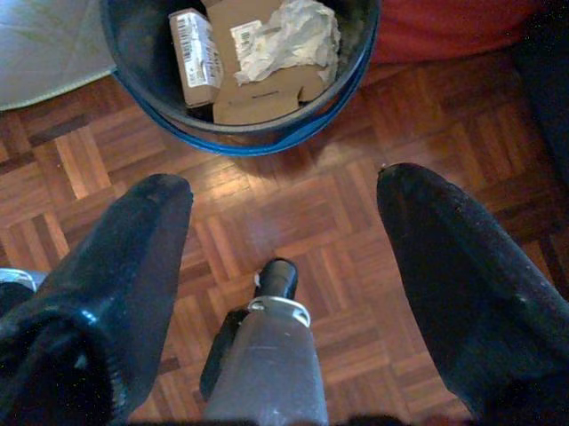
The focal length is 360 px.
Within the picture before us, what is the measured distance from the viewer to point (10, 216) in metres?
0.691

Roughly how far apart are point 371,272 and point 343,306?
8.1 cm

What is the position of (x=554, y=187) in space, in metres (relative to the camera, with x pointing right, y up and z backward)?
(0.472, 0.039, -0.628)

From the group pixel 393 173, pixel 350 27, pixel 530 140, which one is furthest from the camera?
pixel 530 140

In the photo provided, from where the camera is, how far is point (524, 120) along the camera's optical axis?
2.048ft

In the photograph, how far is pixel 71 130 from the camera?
67.5 cm

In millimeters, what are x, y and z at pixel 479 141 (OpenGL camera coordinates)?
(346, 121, -635)

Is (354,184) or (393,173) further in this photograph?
(354,184)

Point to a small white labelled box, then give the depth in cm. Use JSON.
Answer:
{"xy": [196, 59], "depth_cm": 48.3}

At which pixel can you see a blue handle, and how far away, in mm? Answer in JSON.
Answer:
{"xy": [252, 150], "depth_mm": 468}

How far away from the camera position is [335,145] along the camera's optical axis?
25.59 inches

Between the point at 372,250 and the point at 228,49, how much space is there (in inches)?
16.22

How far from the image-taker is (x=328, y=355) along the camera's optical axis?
659mm

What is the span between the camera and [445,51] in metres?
0.576

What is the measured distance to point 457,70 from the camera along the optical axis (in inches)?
24.75

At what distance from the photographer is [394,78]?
0.637 metres

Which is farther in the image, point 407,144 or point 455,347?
point 407,144

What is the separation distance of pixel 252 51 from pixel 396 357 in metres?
0.567

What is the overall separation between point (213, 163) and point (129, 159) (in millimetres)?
160

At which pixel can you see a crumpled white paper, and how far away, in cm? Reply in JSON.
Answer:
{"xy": [290, 40], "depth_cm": 46.8}
